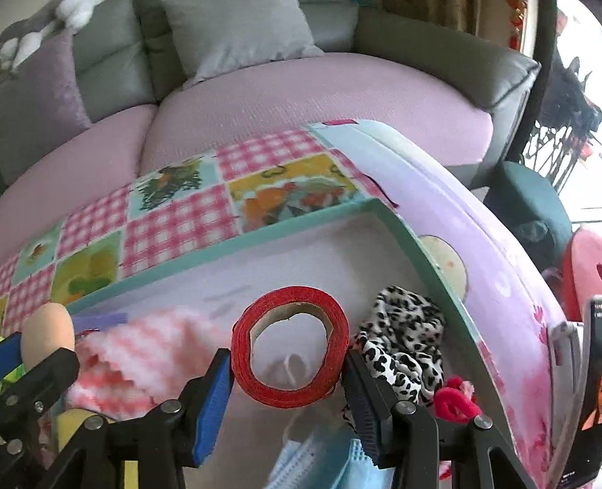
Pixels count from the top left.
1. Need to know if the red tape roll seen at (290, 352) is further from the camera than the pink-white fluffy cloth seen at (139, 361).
yep
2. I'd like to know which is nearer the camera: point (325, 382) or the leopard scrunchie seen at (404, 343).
Point (325, 382) sits closer.
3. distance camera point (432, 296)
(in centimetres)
15.7 centimetres from the camera.
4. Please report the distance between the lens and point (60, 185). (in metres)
It's about 0.378 metres away.
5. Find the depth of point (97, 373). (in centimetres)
The depth is 12.3 centimetres.
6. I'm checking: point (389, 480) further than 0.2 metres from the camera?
nope
